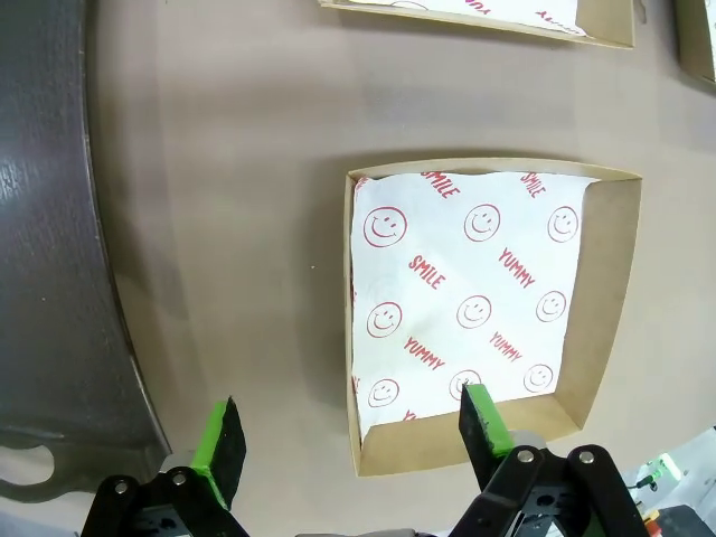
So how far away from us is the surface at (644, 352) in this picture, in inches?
8.8
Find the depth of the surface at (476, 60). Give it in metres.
0.149
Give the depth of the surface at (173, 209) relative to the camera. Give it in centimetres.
15.6
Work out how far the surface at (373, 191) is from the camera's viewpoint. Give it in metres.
0.164
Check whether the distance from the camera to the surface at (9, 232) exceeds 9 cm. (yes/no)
Yes
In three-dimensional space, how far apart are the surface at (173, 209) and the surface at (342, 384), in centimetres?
11.4
